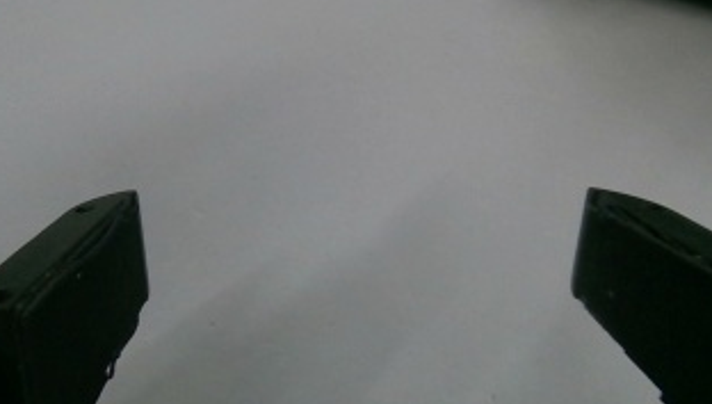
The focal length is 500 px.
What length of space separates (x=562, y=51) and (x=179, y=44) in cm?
15.1

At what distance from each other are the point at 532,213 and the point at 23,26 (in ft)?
0.635

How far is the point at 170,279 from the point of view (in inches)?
5.21

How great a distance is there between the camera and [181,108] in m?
0.163

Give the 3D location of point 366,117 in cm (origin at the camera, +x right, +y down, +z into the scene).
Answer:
(0.3, -2.9, 17.2)

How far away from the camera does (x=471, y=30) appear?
0.203m

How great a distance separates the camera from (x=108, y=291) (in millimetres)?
75

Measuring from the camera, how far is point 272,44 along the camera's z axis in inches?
7.26

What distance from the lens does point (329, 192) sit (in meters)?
0.154

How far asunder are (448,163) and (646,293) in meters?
0.090

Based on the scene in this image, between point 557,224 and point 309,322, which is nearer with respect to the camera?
point 309,322

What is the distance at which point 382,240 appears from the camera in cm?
14.8

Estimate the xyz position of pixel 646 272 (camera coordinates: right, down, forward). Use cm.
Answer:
(4.4, 1.1, 8.1)

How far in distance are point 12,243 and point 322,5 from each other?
0.467 feet

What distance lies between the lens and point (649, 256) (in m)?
0.080

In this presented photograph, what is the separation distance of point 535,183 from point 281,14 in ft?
0.376

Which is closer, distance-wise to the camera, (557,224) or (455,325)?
(455,325)

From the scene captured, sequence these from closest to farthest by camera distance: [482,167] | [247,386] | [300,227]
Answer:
[247,386]
[300,227]
[482,167]

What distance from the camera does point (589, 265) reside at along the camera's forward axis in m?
0.094

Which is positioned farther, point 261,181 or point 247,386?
point 261,181

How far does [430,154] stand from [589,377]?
0.078 meters

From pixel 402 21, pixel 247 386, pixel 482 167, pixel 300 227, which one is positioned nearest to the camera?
pixel 247 386

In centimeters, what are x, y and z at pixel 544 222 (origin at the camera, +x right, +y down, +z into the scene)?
(5.8, 0.6, 16.0)
